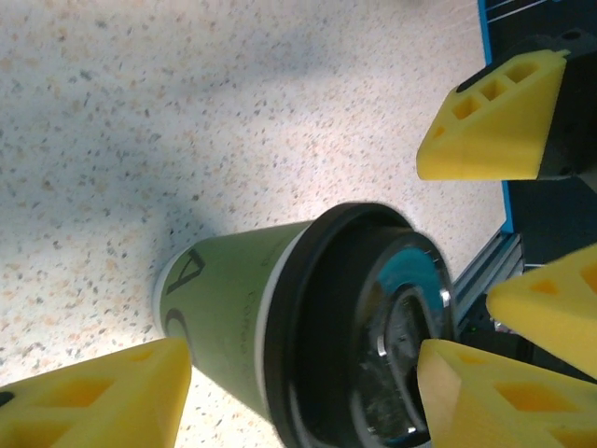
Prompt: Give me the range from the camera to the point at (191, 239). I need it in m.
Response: 0.193 m.

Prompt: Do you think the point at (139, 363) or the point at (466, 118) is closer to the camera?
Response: It's the point at (139, 363).

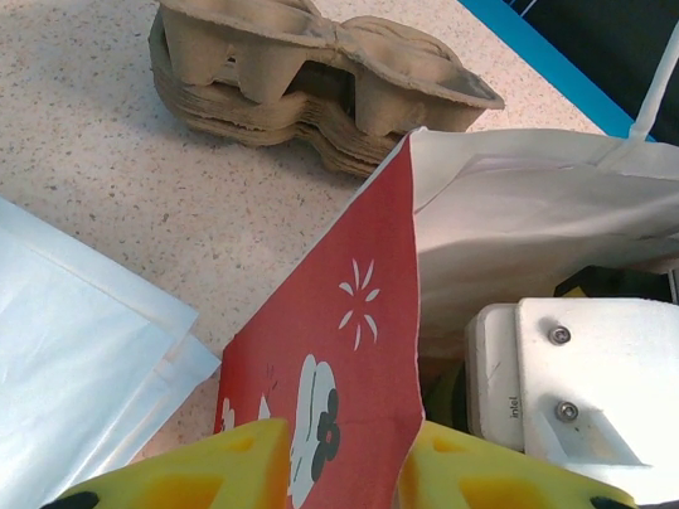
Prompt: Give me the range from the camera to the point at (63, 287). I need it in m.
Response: 0.248 m.

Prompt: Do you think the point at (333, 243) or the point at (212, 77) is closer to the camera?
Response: It's the point at (333, 243).

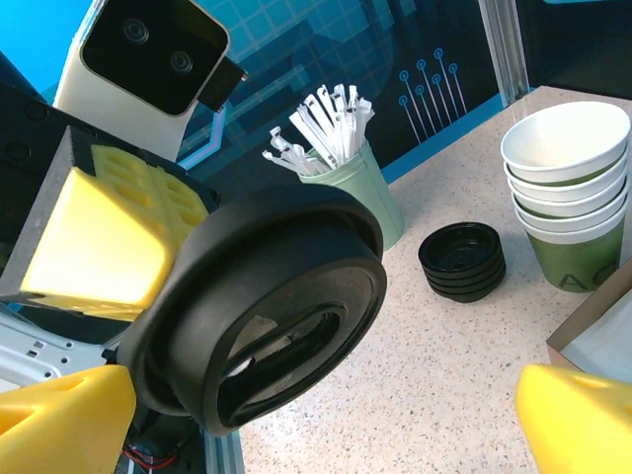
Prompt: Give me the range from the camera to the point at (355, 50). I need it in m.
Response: 0.652 m.

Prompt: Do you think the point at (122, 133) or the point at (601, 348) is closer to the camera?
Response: It's the point at (122, 133).

